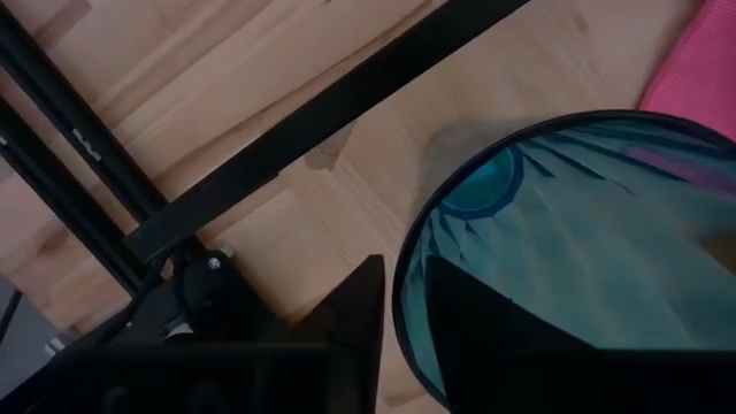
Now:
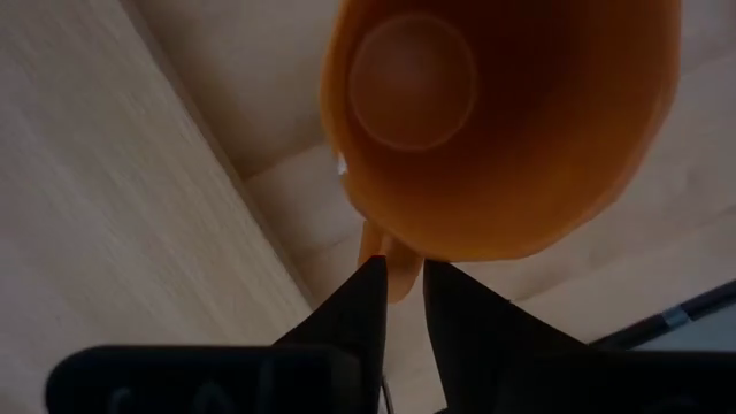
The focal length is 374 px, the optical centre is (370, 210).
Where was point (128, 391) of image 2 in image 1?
on the gripper
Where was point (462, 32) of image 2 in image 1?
out of view
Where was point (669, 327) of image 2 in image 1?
out of view
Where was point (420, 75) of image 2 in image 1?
out of view
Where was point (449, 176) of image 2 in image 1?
out of view
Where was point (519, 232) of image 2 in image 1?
out of view
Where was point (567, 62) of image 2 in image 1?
out of view
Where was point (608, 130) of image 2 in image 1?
out of view
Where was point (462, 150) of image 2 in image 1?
out of view
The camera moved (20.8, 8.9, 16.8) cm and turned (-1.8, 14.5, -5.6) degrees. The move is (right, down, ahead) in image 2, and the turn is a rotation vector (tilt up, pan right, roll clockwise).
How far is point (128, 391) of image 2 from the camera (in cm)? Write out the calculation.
Match in image 1: it moves with the camera, so can't triangulate
Depth ≈ 3.6 cm
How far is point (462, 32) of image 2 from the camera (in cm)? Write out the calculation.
Match in image 1: out of view, so can't triangulate
Depth ≈ 15.5 cm
